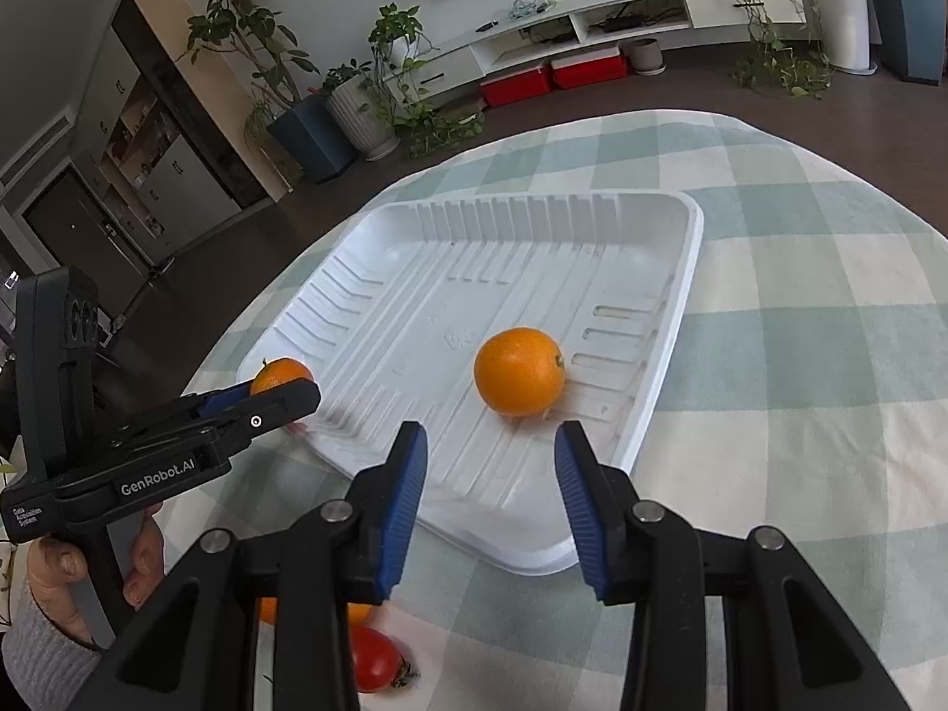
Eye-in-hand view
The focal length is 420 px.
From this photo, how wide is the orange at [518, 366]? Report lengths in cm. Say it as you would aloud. four centimetres
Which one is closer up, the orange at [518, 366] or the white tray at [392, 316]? the orange
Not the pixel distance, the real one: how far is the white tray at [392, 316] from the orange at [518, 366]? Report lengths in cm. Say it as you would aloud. fourteen centimetres
